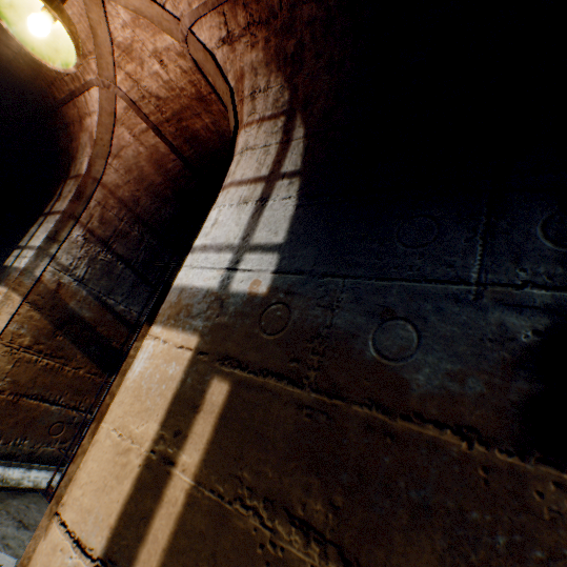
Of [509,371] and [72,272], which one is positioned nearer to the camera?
[509,371]

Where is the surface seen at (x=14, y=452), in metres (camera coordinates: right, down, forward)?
(-2.08, 1.31, 2.52)

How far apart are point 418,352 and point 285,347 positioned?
0.36 m

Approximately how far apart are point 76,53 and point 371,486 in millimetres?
2439

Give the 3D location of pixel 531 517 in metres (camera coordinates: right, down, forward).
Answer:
(0.41, 0.39, 0.58)

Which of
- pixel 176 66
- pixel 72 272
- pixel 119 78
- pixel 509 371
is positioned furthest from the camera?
pixel 72 272

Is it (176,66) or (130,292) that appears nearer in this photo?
(176,66)

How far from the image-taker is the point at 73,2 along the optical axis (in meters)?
2.16

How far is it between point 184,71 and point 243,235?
1.70 meters

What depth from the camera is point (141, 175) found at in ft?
10.0

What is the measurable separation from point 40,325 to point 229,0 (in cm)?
260

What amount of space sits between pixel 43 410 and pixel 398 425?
3.01 m

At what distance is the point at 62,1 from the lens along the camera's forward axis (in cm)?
185

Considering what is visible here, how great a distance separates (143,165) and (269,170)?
80.1 inches

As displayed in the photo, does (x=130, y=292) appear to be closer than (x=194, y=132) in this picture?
No

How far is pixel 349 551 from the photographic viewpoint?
0.67 meters

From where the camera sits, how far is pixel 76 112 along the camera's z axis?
9.44 feet

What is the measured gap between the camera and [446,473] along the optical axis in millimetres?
661

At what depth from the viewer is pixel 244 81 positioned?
5.88ft

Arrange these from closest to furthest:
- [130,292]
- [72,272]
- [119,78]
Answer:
1. [119,78]
2. [72,272]
3. [130,292]

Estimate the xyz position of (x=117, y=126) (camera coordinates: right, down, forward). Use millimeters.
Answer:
(-1392, -1310, 2756)

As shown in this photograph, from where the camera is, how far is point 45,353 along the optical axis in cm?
265

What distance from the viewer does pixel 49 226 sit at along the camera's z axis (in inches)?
109
